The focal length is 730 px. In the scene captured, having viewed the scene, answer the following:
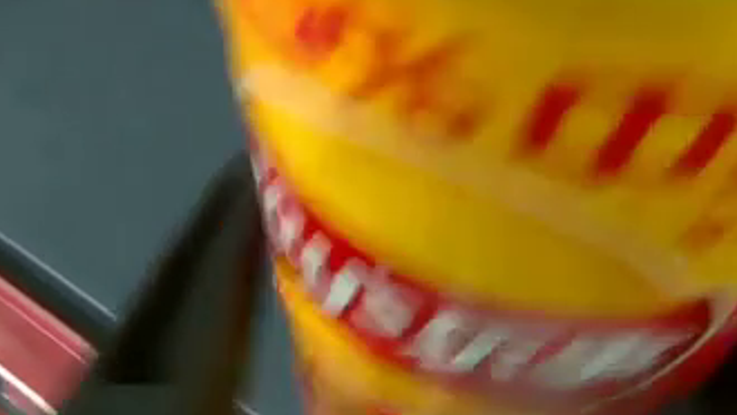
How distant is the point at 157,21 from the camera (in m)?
0.313

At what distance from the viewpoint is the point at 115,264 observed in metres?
0.245

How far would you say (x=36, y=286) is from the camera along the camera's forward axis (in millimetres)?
247

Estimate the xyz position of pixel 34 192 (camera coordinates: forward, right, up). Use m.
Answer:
(0.260, -0.115, 0.005)

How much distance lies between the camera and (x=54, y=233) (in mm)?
252

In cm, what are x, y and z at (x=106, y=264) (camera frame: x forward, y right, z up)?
(24.5, -8.5, -1.9)

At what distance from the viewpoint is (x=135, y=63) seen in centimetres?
29.8

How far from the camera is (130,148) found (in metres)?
0.273

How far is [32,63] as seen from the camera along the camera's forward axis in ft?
0.970

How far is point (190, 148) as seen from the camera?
27.4 cm

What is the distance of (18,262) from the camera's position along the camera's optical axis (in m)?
0.252
